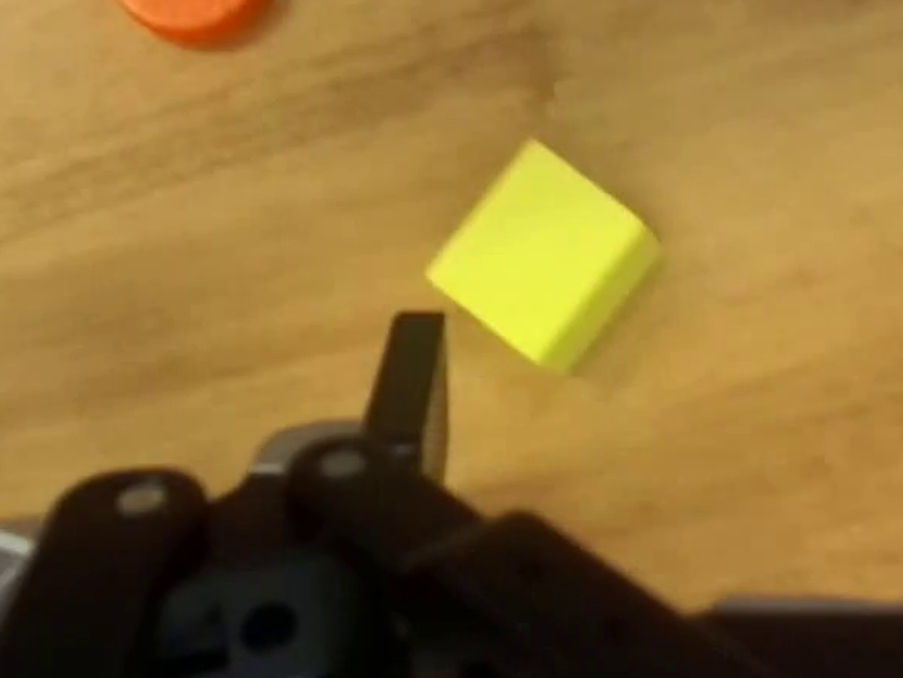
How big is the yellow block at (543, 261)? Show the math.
Physical size ≈ 3.4 cm
Endpoints: (489, 330), (602, 189)
Apparent size = √((602 − 489)² + (330 − 189)²) = 181 px
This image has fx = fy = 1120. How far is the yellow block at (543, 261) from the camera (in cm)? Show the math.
Distance = focal length × physical size / apparent size = 1120 × 3.4 / 181 = 21.0 cm
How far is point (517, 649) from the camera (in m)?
0.083
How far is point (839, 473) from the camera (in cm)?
23.3
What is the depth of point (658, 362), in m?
0.238
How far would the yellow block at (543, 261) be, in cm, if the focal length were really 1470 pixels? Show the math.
Distance = focal length × physical size / apparent size = 1470 × 3.4 / 181 = 27.6 cm
